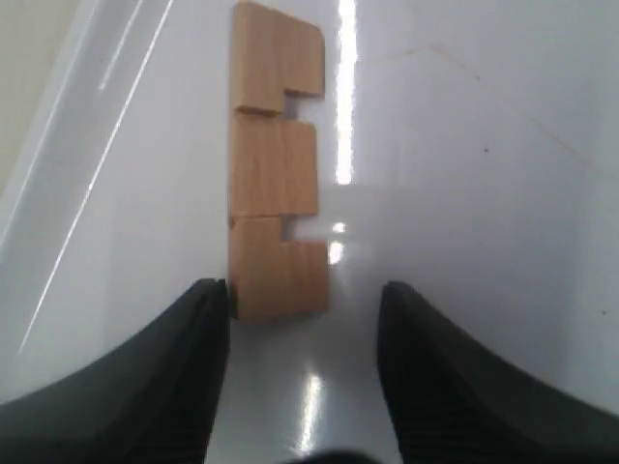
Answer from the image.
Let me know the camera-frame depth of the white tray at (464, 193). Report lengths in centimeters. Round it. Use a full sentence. The white tray at (464, 193) is at a depth of 12 centimeters.
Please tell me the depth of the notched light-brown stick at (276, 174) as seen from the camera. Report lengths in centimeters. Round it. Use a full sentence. The notched light-brown stick at (276, 174) has a depth from the camera of 13 centimeters.
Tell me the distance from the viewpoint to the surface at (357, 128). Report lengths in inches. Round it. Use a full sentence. From the lens, the surface at (357, 128) is about 5 inches away.
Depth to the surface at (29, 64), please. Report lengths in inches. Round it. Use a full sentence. The distance between the lens and the surface at (29, 64) is 6 inches.
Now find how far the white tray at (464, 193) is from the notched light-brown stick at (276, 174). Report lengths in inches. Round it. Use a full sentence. The actual distance between the notched light-brown stick at (276, 174) and the white tray at (464, 193) is close to 2 inches.
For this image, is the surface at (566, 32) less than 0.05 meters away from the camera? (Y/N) N
